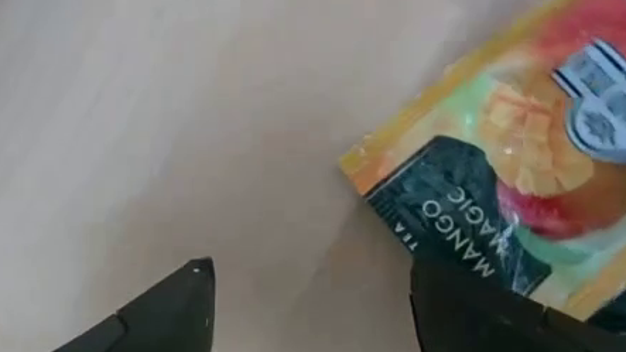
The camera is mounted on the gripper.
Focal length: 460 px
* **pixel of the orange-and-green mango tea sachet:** (546, 153)
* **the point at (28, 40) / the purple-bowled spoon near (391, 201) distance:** Not in frame.
